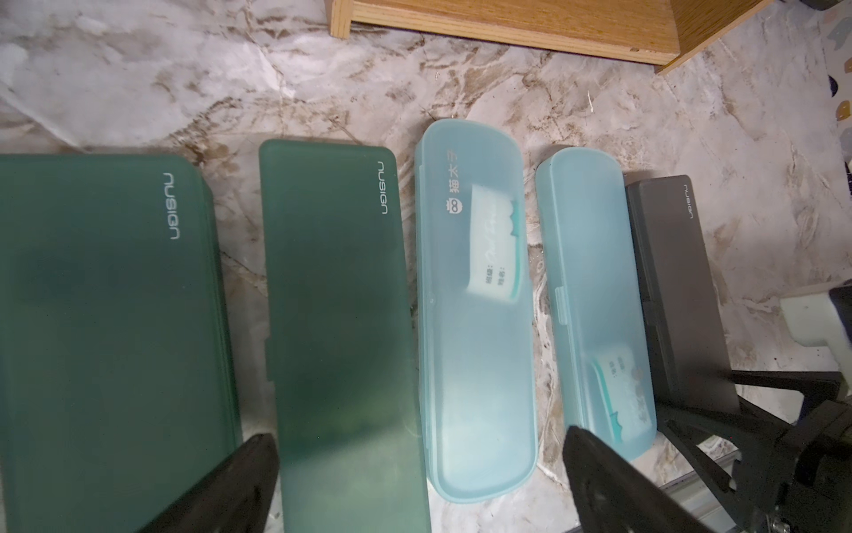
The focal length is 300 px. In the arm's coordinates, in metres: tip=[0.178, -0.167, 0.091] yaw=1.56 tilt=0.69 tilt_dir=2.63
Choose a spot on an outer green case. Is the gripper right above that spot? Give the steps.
Outer green case: at (341, 359)
Where the gripper would land: (379, 400)
Gap right in the picture ≈ -0.018 m
Gap up in the picture ≈ 0.020 m
Picture right, in the arm's axes = (cos(yaw), sin(yaw)) = (cos(1.56), sin(1.56)) = (0.011, 1.000)
Picture up, in the arm's axes = (-sin(yaw), cos(yaw)) = (-1.000, 0.011)
Move = gap right * picture right + gap up * picture up = -0.018 * (0.011, 1.000) + 0.020 * (-1.000, 0.011) = (-0.020, -0.018) m
Target = tip + move = (0.178, -0.167) + (-0.020, -0.018) = (0.158, -0.185) m
Length of the move = sqrt((-0.020)^2 + (-0.018)^2) = 0.027 m
Lined up (within 0.02 m)? 0.027 >= 0.02, so no
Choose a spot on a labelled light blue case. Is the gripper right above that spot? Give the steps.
Labelled light blue case: at (590, 260)
Where the gripper would land: (379, 400)
Gap right in the picture ≈ 0.157 m
Gap up in the picture ≈ 0.077 m
Picture right, in the arm's axes = (cos(yaw), sin(yaw)) = (cos(1.56), sin(1.56)) = (0.011, 1.000)
Picture up, in the arm's axes = (-sin(yaw), cos(yaw)) = (-1.000, 0.011)
Move = gap right * picture right + gap up * picture up = 0.157 * (0.011, 1.000) + 0.077 * (-1.000, 0.011) = (-0.075, 0.158) m
Target = tip + move = (0.178, -0.167) + (-0.075, 0.158) = (0.103, -0.009) m
Length of the move = sqrt((-0.075)^2 + 0.158^2) = 0.175 m
Lined up (within 0.02 m)? 0.175 >= 0.02, so no
